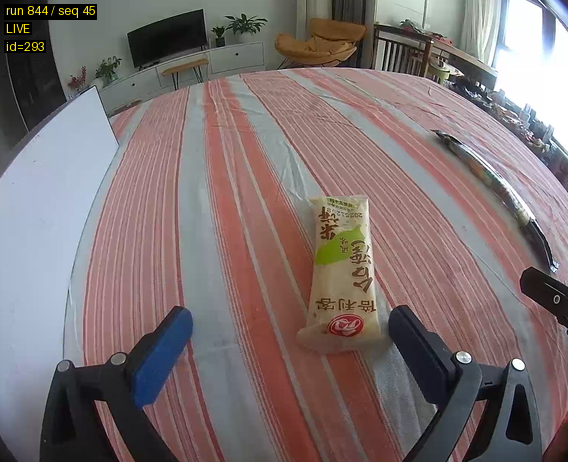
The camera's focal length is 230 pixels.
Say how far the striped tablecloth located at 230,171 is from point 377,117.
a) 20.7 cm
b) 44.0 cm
a) 20.7 cm
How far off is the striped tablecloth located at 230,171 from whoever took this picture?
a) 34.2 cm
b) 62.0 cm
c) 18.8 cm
c) 18.8 cm
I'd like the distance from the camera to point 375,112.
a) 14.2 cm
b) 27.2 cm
b) 27.2 cm
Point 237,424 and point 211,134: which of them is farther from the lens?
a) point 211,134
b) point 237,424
a) point 211,134
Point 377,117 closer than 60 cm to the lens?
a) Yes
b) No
a) Yes
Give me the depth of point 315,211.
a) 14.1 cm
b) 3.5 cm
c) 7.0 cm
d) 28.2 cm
a) 14.1 cm
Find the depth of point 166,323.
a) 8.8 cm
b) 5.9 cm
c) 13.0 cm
a) 8.8 cm
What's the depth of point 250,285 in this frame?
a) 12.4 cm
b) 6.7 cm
a) 12.4 cm
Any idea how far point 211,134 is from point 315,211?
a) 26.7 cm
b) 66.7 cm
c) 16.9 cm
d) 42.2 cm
c) 16.9 cm
